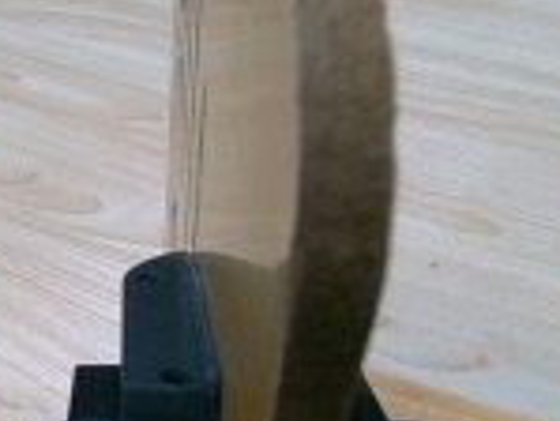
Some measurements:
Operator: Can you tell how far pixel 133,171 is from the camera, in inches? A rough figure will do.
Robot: 14 in.
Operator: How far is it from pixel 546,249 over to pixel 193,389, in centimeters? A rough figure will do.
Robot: 24 cm.
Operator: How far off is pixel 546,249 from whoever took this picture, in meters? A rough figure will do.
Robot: 0.30 m.
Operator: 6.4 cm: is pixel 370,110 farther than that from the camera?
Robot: No.
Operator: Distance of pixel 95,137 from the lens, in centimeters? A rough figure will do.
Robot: 38 cm.
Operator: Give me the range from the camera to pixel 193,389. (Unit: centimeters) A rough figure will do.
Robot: 8 cm.
